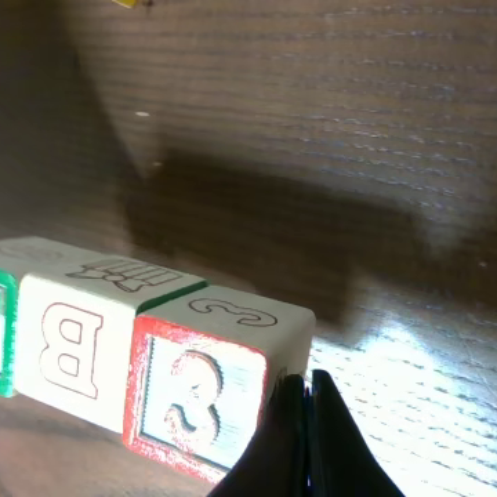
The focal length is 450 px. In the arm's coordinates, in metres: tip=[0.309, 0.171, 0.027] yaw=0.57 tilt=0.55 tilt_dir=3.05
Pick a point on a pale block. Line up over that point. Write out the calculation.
Pale block: pixel (224, 338)
Where the gripper would land: (353, 356)
Error right in the image ~ -0.009 m
Error up in the image ~ 0.018 m
Image right, in the arm's axes = (cos(yaw), sin(yaw)) = (cos(0.57), sin(0.57)) = (0.842, 0.540)
Image up, in the arm's axes = (-sin(yaw), cos(yaw)) = (-0.540, 0.842)
Move = error right * image right + error up * image up = -0.009 * (0.842, 0.540) + 0.018 * (-0.540, 0.842) = (-0.017, 0.010) m
New position = tip + move = (0.309, 0.171) + (-0.017, 0.010) = (0.292, 0.181) m
Length of the move = sqrt((-0.017)**2 + 0.010**2) = 0.01972 m
Lined up before moving (within 0.02 m)? 0.01972 < 0.02, so yes
